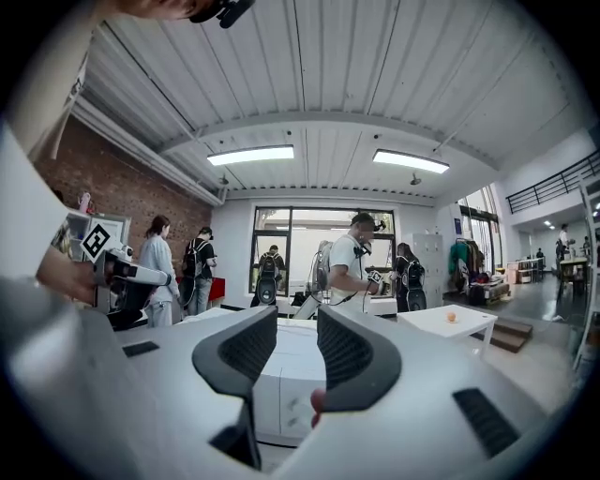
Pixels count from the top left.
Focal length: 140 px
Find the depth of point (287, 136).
1.74 meters or so.
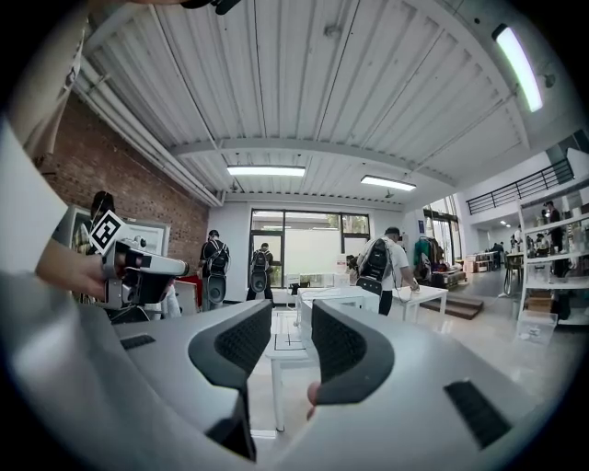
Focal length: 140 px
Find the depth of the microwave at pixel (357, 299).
0.74 meters or so.
